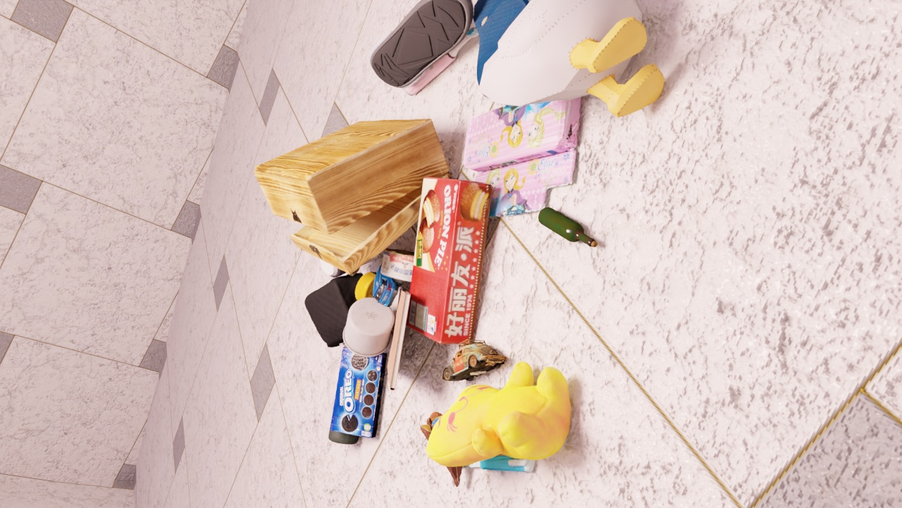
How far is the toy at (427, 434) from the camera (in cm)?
92.7
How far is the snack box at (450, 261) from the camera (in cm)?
96.5
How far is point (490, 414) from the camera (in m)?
0.76
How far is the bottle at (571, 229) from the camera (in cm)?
79.4
